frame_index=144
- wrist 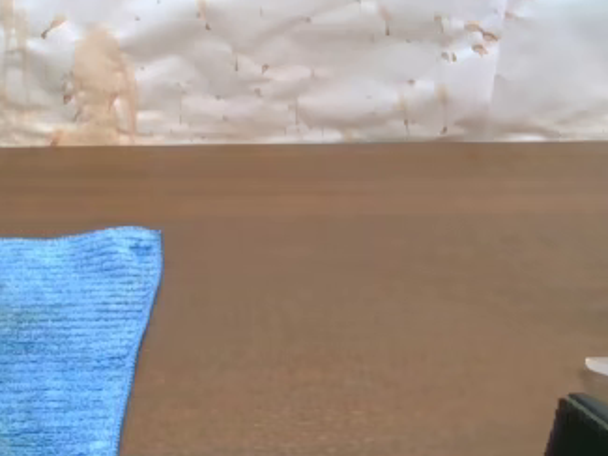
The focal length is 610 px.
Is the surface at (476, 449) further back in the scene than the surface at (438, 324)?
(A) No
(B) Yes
(A)
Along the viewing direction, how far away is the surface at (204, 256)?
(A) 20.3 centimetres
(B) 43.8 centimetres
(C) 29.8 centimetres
(B)
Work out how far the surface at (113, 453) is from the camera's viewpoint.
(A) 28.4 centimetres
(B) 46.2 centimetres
(A)
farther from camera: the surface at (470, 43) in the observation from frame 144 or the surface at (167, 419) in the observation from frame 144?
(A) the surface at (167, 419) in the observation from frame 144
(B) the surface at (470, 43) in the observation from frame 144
(B)
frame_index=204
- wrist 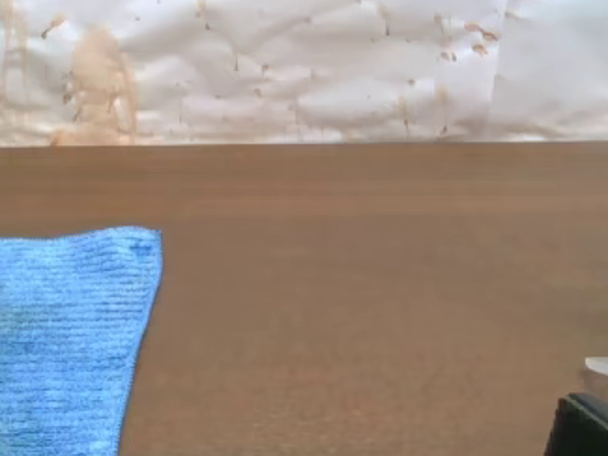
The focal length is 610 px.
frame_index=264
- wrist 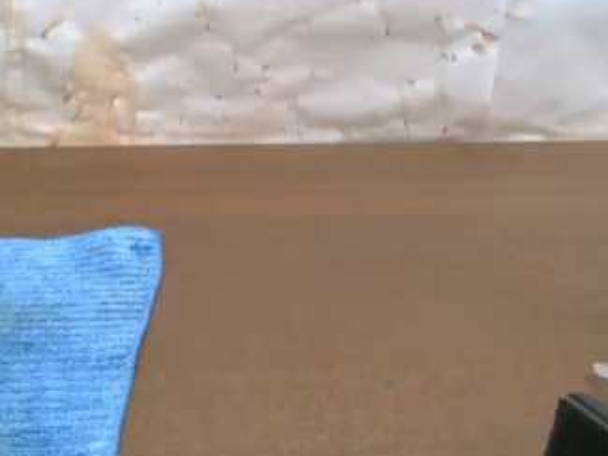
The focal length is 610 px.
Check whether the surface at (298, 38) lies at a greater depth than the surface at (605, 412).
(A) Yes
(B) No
(A)
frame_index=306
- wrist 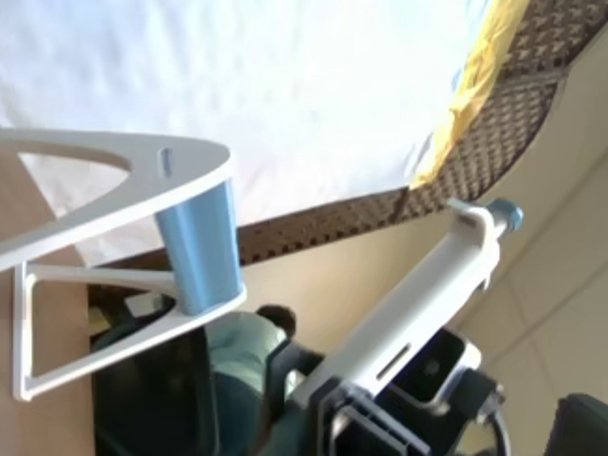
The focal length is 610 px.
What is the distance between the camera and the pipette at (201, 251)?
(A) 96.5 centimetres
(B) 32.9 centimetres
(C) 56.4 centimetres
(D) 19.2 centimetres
(C)
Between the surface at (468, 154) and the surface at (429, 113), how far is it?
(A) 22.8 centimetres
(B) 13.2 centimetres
(A)
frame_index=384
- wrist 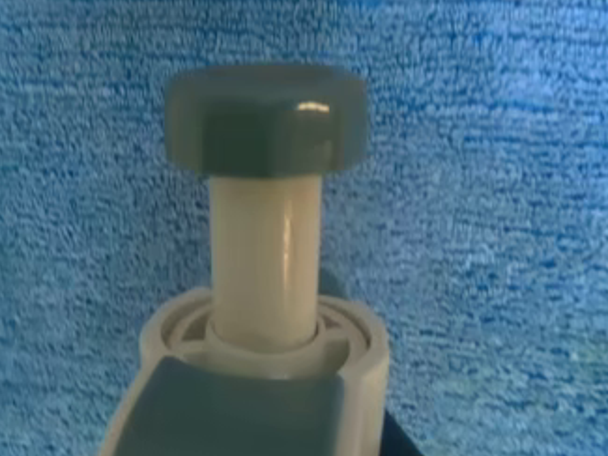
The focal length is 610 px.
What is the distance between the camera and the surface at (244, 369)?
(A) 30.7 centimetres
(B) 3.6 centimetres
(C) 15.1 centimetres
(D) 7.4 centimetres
(D)
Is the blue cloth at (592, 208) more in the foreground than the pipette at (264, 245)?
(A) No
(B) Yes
(A)
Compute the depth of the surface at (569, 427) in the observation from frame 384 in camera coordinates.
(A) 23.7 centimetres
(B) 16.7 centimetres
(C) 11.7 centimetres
(B)
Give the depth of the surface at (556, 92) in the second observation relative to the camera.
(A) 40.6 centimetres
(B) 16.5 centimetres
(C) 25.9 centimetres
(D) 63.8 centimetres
(D)
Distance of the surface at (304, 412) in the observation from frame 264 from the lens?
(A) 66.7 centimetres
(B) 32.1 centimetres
(B)
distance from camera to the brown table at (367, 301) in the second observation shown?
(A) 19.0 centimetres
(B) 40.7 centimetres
(B)
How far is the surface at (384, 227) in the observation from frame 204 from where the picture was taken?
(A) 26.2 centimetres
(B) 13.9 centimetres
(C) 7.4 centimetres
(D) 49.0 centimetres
(D)
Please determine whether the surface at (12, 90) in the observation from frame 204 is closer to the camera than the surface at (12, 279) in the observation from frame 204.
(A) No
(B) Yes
(A)
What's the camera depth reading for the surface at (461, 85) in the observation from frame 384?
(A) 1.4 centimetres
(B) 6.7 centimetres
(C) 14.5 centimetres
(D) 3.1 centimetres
(C)
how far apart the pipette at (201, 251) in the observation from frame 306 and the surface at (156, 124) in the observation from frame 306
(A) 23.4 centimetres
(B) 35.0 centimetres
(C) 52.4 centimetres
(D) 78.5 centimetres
(B)
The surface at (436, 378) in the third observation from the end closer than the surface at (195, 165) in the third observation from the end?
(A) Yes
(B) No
(A)
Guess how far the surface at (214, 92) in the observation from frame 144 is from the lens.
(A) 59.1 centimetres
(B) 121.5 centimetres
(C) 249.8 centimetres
(A)
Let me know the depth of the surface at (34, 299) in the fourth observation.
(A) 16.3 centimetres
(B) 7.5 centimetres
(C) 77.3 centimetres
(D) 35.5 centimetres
(C)
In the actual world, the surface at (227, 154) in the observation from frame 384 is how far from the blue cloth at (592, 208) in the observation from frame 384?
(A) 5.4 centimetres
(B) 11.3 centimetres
(B)
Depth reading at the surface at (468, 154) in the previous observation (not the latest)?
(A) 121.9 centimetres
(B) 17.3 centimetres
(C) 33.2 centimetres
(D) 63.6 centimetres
(A)
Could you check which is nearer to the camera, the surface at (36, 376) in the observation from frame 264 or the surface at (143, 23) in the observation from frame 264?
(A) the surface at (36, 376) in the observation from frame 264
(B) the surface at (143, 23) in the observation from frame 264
(A)
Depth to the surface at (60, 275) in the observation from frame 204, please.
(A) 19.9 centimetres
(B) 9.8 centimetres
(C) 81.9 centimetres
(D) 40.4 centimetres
(D)
